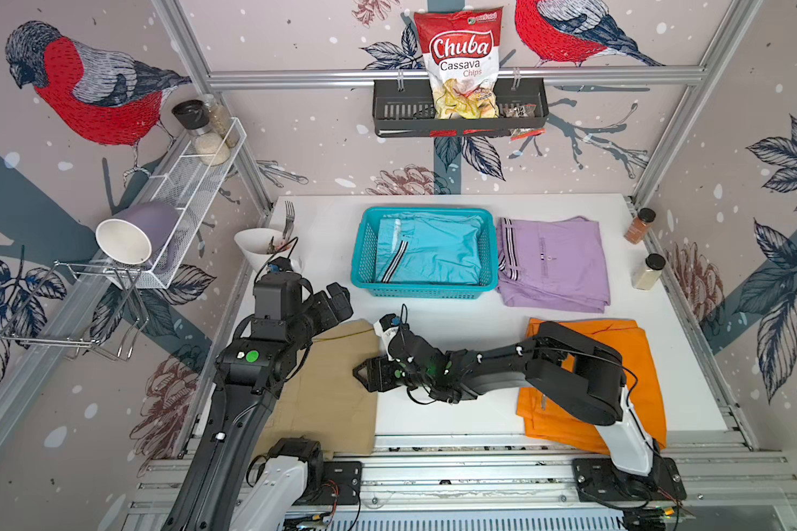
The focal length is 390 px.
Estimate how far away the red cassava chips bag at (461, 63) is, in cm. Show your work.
Endpoints: (424, 64), (498, 62)
Real size ~ 15.9 cm
Size in pixels = sqrt((498 - 424)**2 + (64 - 62)**2) = 74 px
Distance from the camera = focal length * real size / size in pixels = 390 * 15.9 / 74 = 83.8 cm
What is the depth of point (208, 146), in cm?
84.2
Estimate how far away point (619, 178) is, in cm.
123.0
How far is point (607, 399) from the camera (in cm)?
50.0
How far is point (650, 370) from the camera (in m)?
0.863
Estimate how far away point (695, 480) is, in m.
0.757
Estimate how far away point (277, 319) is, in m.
0.541
